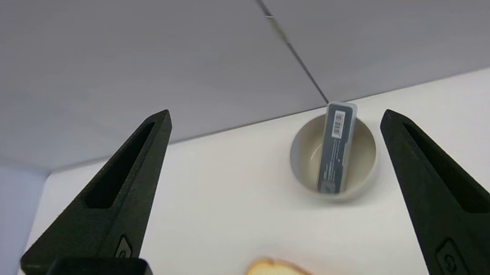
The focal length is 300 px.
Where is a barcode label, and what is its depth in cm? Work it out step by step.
Position in the image: (340, 114)
Endpoints: (336, 138), (340, 110)
Span in pixels = √((340 − 336)² + (138 − 110)²) = 28 px
Physical span ≈ 3.5 cm
Distance from the camera = focal length × physical span / span in pixels = 300 × 3.5 / 28 = 37.5 cm
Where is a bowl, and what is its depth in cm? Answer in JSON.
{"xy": [306, 146], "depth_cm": 43.7}
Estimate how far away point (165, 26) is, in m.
0.322
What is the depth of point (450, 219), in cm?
8.0
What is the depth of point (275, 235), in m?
0.440
